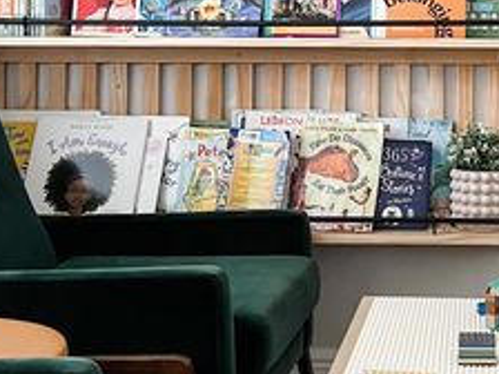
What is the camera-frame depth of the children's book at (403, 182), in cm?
347.9
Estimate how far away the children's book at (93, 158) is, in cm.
347.7
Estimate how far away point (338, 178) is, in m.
3.48
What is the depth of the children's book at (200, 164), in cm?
345.9
